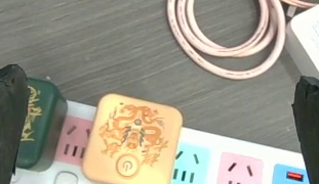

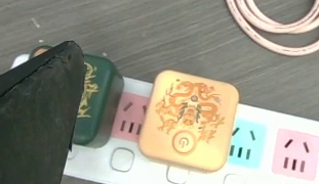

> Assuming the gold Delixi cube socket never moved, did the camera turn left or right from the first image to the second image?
left
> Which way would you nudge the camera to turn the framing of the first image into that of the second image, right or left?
left
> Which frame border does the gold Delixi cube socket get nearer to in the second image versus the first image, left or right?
right
